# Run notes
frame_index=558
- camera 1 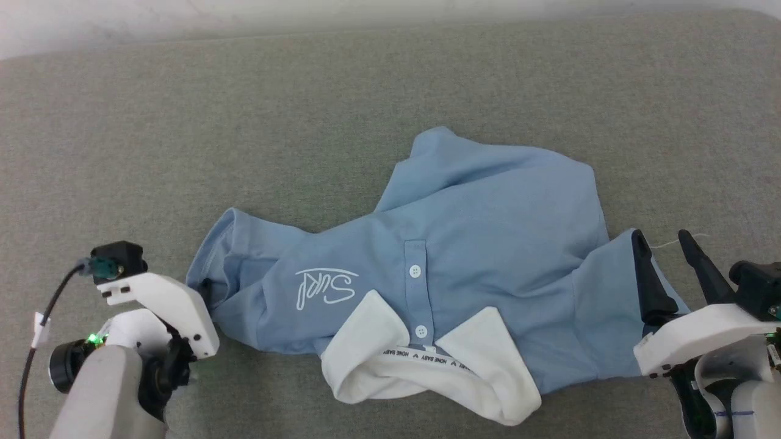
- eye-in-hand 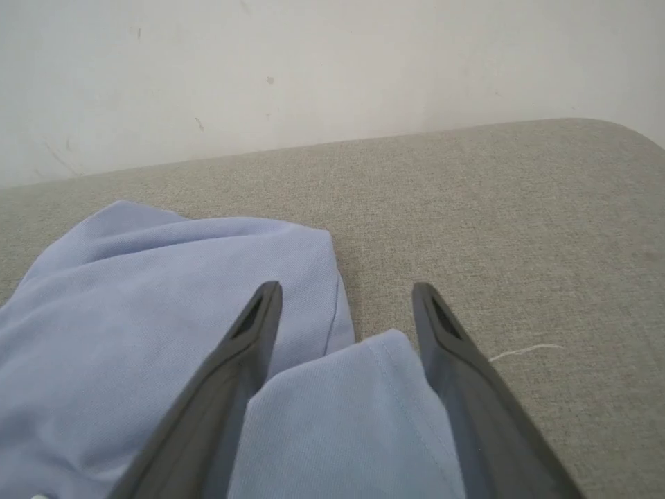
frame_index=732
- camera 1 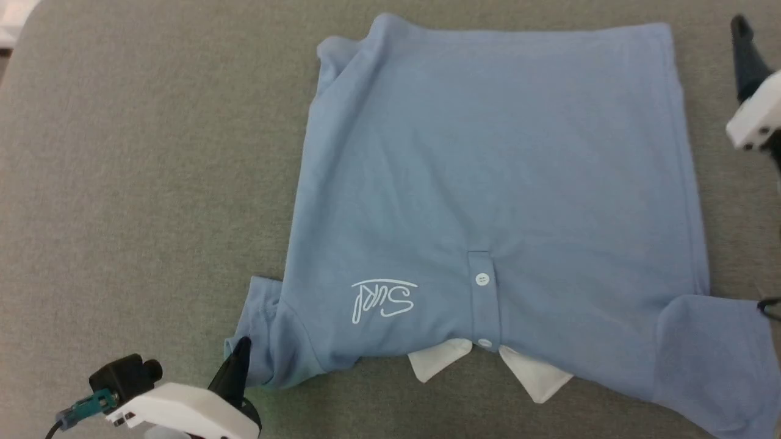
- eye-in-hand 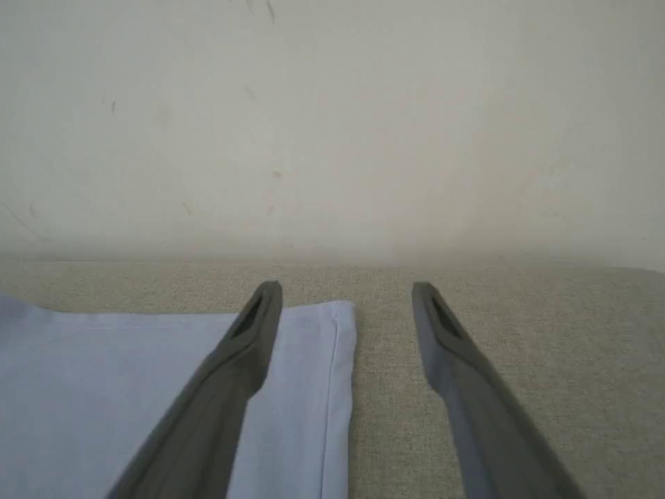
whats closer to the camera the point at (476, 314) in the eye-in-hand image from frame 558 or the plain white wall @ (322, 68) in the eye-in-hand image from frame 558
The point at (476, 314) in the eye-in-hand image from frame 558
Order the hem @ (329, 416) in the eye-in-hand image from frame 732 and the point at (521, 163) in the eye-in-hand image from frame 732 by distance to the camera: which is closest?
The hem @ (329, 416) in the eye-in-hand image from frame 732
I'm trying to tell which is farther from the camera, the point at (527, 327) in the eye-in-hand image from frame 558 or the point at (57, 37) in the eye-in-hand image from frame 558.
The point at (57, 37) in the eye-in-hand image from frame 558
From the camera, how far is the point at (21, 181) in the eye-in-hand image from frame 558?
616 millimeters
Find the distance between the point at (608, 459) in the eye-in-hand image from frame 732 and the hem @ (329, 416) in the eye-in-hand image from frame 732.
178 millimeters
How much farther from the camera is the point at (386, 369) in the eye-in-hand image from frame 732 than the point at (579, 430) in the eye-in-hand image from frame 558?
102 millimeters
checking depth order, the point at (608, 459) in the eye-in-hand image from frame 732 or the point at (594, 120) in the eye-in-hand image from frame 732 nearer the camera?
The point at (608, 459) in the eye-in-hand image from frame 732
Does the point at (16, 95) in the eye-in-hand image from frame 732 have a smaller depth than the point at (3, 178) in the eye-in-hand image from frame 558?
Yes
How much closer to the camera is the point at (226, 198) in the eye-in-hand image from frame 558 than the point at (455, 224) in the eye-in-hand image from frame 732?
73 millimeters
